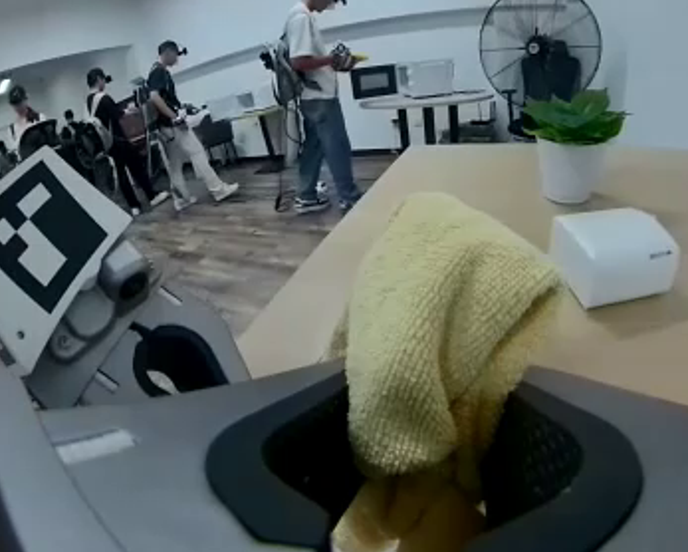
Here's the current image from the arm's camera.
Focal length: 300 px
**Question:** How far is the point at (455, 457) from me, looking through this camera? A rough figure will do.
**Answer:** It's about 8 centimeters away.

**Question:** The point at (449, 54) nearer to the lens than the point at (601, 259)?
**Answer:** no

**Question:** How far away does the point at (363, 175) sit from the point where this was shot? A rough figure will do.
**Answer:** Estimated at 275 centimeters.

